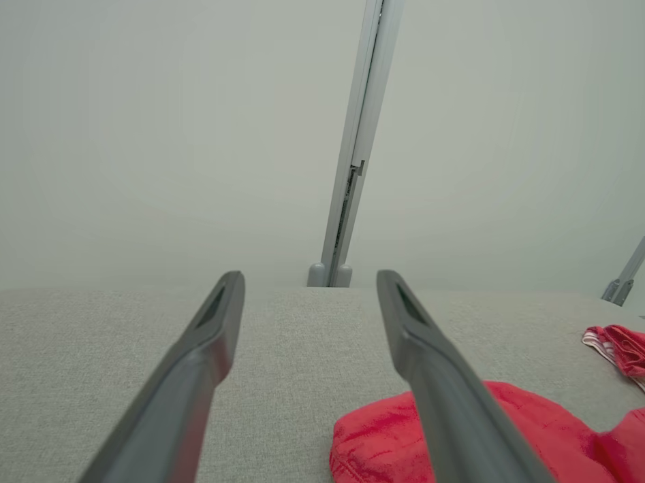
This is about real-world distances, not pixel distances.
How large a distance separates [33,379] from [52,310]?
11.7 cm

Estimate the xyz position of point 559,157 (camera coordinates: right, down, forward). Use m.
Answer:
(0.601, -0.214, 0.845)

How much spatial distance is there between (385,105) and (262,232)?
0.38 meters

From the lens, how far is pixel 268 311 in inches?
16.36

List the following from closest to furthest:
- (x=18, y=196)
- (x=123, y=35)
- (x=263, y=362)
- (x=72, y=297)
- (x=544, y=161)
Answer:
(x=263, y=362) → (x=72, y=297) → (x=123, y=35) → (x=18, y=196) → (x=544, y=161)

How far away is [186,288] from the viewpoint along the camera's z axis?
44.1 cm

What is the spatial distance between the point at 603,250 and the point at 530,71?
2.075 feet

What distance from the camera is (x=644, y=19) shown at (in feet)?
2.44

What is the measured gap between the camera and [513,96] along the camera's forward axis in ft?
2.49

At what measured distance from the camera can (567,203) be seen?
0.91m

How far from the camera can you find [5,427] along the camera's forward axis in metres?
0.23

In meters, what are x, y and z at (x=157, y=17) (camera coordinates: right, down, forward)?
(-0.278, -0.380, 0.560)

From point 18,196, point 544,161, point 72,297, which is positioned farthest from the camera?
point 544,161

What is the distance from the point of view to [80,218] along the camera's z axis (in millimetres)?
669

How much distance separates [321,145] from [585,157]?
0.70m

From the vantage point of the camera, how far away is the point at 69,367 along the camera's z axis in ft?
0.95

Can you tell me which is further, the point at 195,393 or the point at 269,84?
the point at 269,84

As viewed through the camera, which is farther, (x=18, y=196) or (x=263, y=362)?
(x=18, y=196)

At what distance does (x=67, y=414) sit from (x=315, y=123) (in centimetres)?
61.6

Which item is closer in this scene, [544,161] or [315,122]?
[315,122]

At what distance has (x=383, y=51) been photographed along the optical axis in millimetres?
670

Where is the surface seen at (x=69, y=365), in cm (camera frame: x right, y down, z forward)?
(-23.3, 11.4, 29.2)

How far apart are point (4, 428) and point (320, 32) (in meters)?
0.70
